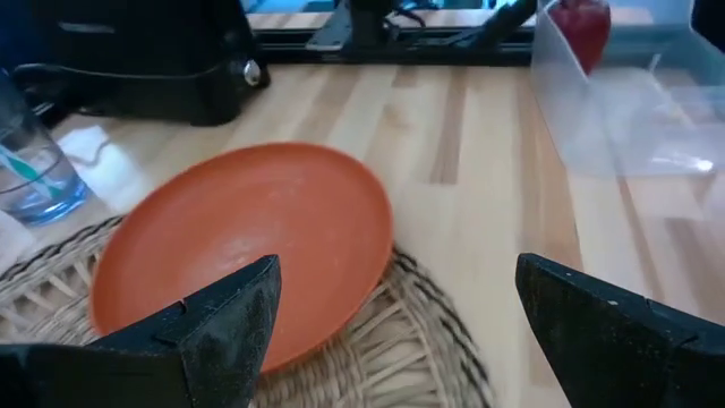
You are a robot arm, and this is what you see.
When you look at this picture and think about how far things are from the camera, which would you say is nearer, point (404, 25) or point (331, 328)? point (331, 328)
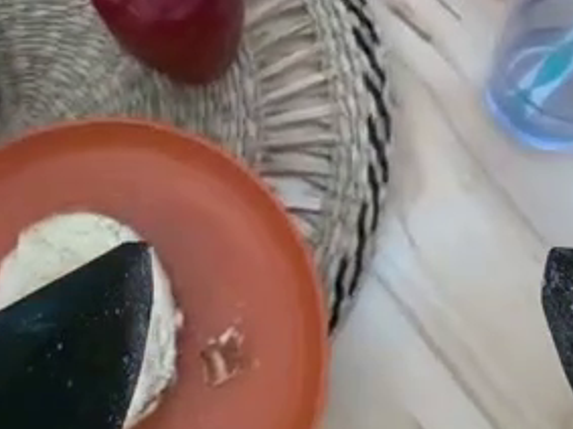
When you look at this picture and think about how far things are from the camera, which would you say is nearer, point (288, 326) or point (1, 411)? point (1, 411)
